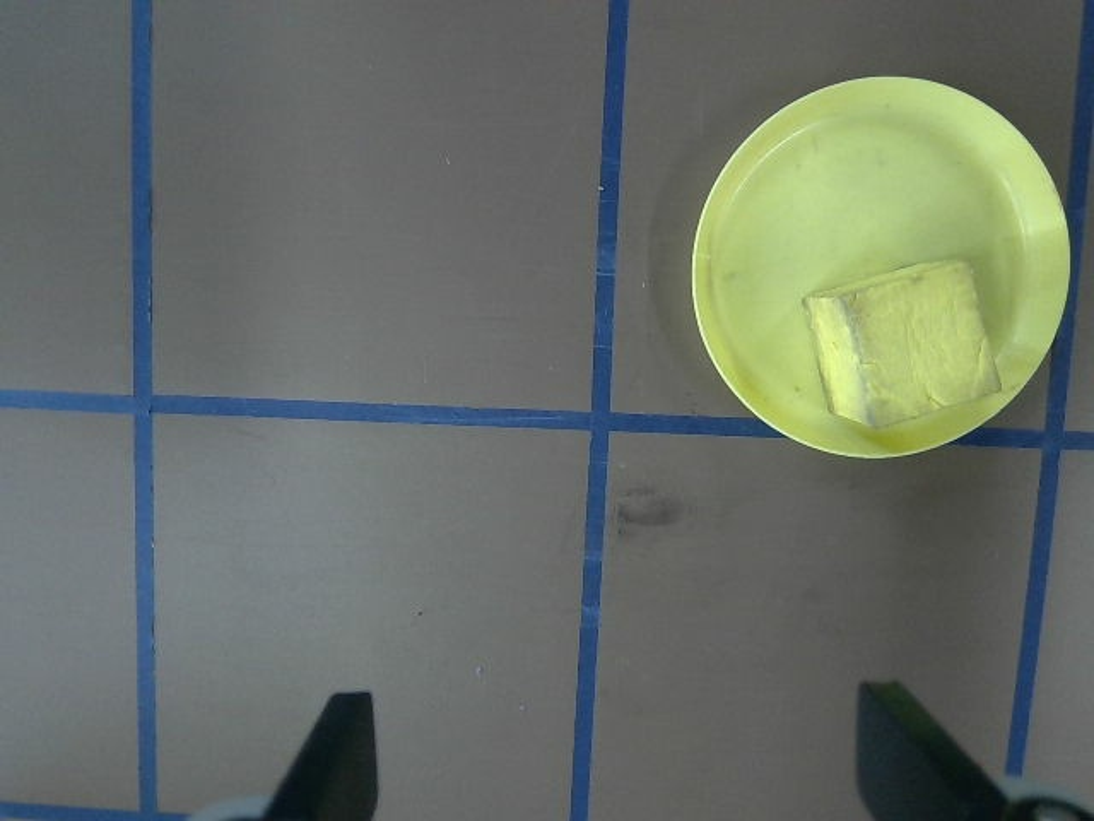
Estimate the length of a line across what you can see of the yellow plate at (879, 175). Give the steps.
Real size ≈ 18.4 cm
Edges: (881, 77), (881, 455)
Apparent size = 455 - 77 = 378 px
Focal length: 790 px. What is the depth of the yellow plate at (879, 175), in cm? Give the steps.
Depth = focal length · real size / apparent size = 790 · 18.4 / 378 = 38.5 cm
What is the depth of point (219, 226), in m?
0.409
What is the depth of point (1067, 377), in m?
0.408
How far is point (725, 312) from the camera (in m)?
0.405
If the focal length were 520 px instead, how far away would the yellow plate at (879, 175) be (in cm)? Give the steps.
Depth = focal length · real size / apparent size = 520 · 18.4 / 378 = 25.3 cm
